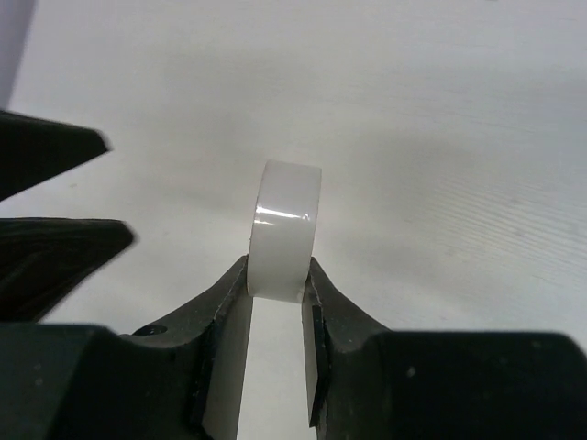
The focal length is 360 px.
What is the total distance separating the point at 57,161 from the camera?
0.213 metres

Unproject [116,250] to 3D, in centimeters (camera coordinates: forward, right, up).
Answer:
(16.5, -8.1, -1.2)

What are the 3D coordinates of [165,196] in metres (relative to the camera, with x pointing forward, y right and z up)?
(0.417, -0.149, 0.034)

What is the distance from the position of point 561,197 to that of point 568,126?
0.049 meters

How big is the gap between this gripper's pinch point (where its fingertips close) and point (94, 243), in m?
0.082

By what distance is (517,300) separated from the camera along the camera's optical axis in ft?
0.805

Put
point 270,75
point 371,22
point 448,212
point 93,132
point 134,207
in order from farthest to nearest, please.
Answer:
point 134,207, point 270,75, point 371,22, point 448,212, point 93,132

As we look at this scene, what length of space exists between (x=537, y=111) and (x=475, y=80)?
0.050m

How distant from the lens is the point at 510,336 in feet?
0.112

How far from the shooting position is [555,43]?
0.249 m

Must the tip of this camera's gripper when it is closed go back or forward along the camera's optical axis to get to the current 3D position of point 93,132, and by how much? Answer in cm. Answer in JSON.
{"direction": "forward", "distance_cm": 6.5}

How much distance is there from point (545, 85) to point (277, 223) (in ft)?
0.813

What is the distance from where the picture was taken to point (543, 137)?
247 millimetres

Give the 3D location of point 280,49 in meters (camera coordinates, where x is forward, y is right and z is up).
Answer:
(0.360, -0.014, 0.178)

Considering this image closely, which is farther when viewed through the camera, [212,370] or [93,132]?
[93,132]

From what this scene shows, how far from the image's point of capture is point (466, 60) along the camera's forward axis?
27.6 cm

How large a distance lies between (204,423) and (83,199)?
1.658ft

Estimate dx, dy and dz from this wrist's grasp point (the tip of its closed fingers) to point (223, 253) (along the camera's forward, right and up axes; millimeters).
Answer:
(220, -66, -12)

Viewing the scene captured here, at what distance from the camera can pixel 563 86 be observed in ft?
0.803

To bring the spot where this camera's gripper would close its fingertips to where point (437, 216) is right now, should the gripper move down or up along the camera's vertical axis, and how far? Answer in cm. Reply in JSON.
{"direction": "up", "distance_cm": 2.3}

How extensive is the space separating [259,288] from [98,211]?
428 mm

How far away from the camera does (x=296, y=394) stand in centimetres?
31.6

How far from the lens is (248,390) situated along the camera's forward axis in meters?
0.339

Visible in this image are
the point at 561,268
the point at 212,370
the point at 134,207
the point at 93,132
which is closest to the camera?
the point at 212,370

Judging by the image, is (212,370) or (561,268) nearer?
(212,370)

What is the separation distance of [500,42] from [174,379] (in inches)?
12.49
